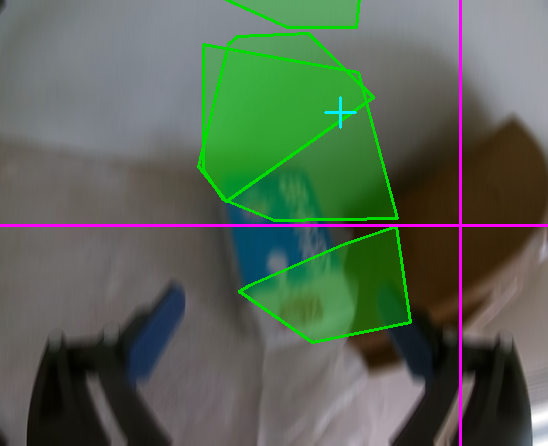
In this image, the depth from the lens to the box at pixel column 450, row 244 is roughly 12.7 cm.
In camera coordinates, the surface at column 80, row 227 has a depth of 10.6 cm.
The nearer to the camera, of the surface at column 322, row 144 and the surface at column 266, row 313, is the surface at column 266, row 313.
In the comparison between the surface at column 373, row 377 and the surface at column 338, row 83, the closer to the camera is the surface at column 338, row 83.
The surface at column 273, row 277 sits 11.5 cm from the camera.
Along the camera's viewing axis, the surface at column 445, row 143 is 12.7 cm out.
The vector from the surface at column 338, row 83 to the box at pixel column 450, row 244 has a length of 12.6 cm.
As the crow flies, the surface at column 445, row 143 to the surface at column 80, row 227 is 24.9 cm.
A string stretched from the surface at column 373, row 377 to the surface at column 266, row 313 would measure 10.9 cm.
